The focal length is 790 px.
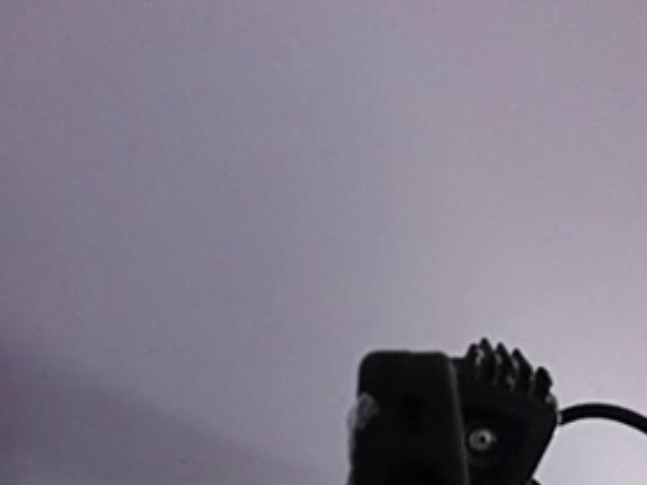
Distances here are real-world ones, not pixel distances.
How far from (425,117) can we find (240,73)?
0.624ft

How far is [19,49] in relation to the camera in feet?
2.464

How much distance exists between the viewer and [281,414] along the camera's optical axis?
750 mm

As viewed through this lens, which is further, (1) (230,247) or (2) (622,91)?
(2) (622,91)

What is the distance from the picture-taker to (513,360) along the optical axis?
205mm

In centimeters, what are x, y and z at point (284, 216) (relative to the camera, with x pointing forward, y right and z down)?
(76.3, -3.8, -2.5)

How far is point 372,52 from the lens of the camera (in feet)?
2.572

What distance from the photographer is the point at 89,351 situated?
0.733m

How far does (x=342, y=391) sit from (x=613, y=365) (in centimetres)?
28.7

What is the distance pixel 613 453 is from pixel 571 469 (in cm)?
5.1

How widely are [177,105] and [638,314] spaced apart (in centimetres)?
52.2

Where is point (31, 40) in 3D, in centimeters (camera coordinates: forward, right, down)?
(75.3, -29.8, -20.4)

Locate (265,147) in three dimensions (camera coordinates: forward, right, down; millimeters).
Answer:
(767, -57, -92)

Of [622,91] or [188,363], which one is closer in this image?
[188,363]

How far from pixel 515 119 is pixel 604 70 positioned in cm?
12.1

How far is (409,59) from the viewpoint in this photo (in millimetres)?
787

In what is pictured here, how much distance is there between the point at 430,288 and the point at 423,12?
28.4 cm

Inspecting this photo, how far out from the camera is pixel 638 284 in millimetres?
792

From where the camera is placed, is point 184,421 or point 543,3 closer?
point 184,421

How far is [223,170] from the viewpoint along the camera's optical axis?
76.1cm

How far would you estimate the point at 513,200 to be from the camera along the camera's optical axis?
78.6cm
